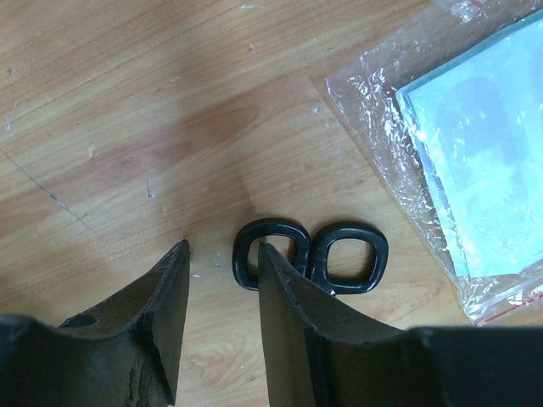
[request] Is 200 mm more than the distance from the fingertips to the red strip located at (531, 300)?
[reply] Yes.
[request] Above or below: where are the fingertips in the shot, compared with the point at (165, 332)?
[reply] In the shot, the fingertips are above the point at (165, 332).
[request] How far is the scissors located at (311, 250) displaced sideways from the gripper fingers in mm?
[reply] For the scissors located at (311, 250): 36 mm to the right.
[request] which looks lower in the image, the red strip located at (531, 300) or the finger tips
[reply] In the image, the red strip located at (531, 300) appears lower than the finger tips.
